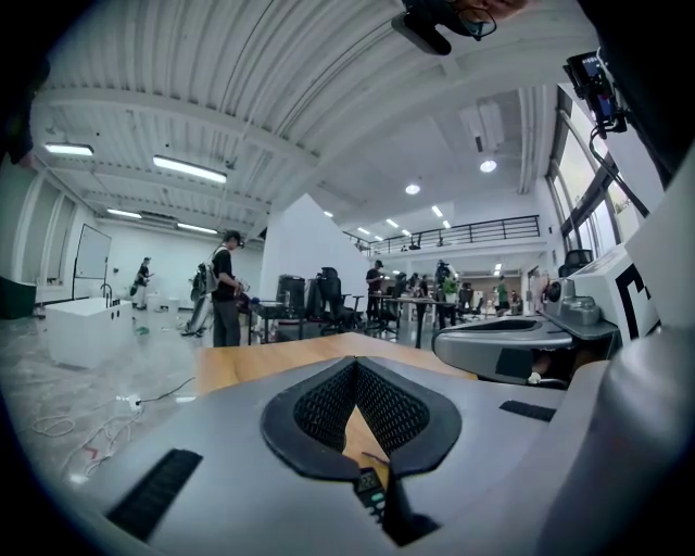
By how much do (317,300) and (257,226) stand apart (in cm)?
263.9

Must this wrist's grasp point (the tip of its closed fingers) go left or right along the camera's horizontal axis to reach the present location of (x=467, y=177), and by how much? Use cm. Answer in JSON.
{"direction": "right", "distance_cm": 395.5}

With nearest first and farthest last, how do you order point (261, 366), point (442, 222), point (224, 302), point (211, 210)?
1. point (261, 366)
2. point (224, 302)
3. point (211, 210)
4. point (442, 222)

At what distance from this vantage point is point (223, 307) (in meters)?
1.681

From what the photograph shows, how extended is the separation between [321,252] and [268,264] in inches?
65.40

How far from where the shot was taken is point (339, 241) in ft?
16.721

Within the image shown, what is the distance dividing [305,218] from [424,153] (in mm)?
3958

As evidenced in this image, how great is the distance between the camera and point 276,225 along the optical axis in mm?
3117

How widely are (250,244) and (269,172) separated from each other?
3341mm

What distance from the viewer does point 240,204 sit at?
2.899m

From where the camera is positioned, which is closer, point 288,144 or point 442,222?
point 288,144

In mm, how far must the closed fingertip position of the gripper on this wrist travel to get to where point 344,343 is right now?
905

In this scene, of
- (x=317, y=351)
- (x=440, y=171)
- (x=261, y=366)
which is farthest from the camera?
(x=440, y=171)

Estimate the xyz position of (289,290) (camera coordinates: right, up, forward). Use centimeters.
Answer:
(-128.4, -29.4, 321.5)

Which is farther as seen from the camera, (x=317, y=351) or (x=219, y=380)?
(x=317, y=351)

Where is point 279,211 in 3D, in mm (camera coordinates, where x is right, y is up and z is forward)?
(-1519, 1355, 3137)

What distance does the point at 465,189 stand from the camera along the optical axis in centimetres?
479.9

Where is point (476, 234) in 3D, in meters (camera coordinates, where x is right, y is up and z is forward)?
(4.421, 1.508, 4.993)

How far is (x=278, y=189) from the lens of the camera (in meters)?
2.793

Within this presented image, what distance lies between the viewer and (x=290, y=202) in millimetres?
2824

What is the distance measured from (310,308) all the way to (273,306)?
2.053m

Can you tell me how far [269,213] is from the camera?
3.189 meters

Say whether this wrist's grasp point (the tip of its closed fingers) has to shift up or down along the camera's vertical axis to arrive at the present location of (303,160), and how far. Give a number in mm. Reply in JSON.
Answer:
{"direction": "up", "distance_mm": 1601}

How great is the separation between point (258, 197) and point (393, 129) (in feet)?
9.716

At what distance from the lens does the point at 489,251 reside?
14.829 feet

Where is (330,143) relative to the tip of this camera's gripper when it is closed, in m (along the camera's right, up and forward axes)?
(-0.285, 1.728, 1.633)

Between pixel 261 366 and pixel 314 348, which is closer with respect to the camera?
pixel 261 366
